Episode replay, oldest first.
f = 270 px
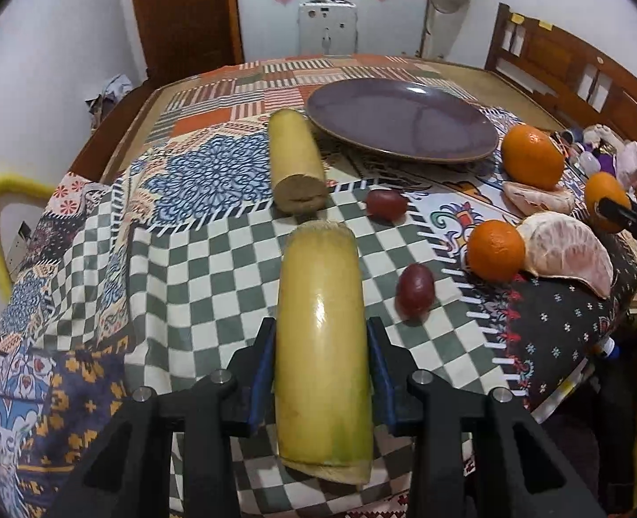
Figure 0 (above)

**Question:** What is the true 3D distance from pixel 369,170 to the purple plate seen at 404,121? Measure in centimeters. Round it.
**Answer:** The straight-line distance between pixel 369,170 and the purple plate seen at 404,121 is 9 cm.

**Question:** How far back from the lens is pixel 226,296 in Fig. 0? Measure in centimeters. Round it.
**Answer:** Seen from the camera, pixel 226,296 in Fig. 0 lies at a depth of 14 cm.

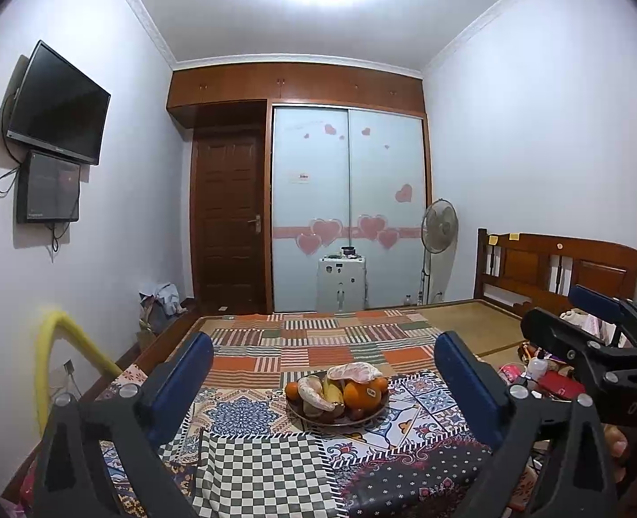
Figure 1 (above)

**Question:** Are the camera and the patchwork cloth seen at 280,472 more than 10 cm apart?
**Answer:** yes

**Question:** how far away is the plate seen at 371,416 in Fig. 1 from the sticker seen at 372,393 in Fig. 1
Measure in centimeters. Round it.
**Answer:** Measured point to point, the sticker seen at 372,393 in Fig. 1 and the plate seen at 371,416 in Fig. 1 are 4 cm apart.

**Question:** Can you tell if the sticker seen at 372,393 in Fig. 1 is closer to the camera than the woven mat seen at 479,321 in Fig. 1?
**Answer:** yes

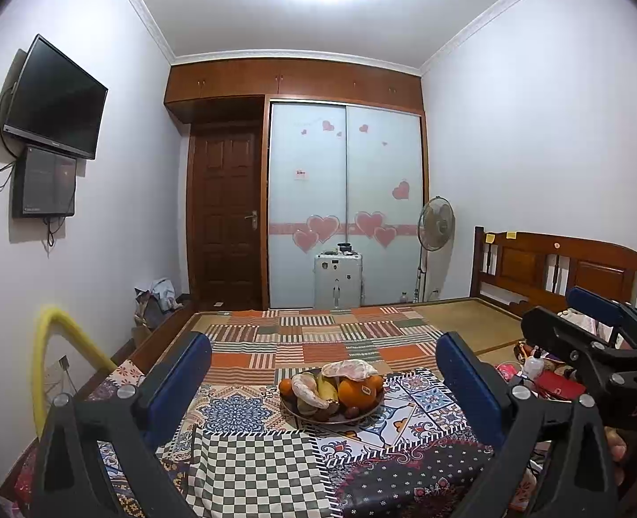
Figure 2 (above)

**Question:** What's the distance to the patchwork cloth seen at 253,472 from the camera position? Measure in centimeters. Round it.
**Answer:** Judging by eye, the patchwork cloth seen at 253,472 is 29 cm from the camera.

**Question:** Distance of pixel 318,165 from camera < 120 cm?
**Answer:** no

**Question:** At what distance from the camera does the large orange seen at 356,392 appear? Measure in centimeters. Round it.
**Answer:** The large orange seen at 356,392 sits 41 cm from the camera.

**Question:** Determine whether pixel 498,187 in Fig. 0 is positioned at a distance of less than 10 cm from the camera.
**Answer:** no

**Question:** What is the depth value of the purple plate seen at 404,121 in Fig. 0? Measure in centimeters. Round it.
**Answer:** The purple plate seen at 404,121 in Fig. 0 lies at roughly 24 cm from the camera.

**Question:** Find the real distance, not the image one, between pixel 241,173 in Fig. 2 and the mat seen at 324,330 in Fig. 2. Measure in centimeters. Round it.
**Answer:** The actual distance between pixel 241,173 in Fig. 2 and the mat seen at 324,330 in Fig. 2 is close to 213 cm.

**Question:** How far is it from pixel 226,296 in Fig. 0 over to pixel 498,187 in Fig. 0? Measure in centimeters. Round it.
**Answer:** In the real scene, pixel 226,296 in Fig. 0 and pixel 498,187 in Fig. 0 are separated by 23 cm, point to point.

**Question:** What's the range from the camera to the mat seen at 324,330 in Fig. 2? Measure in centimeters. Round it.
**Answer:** Relative to the camera, the mat seen at 324,330 in Fig. 2 sits at a depth of 129 cm.

